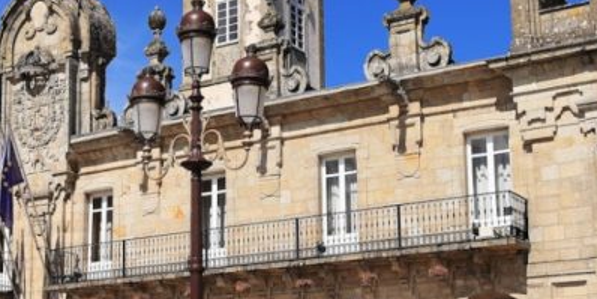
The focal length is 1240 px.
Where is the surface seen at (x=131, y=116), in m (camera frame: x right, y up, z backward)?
(-3.43, 0.68, -25.20)

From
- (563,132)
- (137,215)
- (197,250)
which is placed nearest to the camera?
(197,250)

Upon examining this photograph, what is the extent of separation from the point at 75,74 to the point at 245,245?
6049 millimetres

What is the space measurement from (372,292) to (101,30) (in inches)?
360

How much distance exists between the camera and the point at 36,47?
26821 mm

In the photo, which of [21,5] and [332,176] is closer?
[332,176]

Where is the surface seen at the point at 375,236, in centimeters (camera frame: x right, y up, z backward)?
(133, -150, -2152)

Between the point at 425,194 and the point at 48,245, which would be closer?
the point at 425,194

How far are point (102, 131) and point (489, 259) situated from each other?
351 inches

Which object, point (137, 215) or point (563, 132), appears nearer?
point (563, 132)

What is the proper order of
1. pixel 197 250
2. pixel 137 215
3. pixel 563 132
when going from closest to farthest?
1. pixel 197 250
2. pixel 563 132
3. pixel 137 215

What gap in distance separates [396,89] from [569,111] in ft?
10.2

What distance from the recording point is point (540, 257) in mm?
19844

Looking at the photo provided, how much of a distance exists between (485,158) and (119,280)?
7358mm

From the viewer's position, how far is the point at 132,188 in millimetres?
24767

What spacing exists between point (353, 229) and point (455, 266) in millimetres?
2358

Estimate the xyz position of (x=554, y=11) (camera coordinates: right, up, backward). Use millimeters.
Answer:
(4180, 2262, -20601)

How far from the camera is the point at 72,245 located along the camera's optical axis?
994 inches

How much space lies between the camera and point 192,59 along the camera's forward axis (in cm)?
1413

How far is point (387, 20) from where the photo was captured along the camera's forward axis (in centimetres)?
2221

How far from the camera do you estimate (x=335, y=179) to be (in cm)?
2273

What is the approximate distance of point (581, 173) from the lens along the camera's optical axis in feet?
64.9

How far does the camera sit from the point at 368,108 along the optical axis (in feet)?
73.1
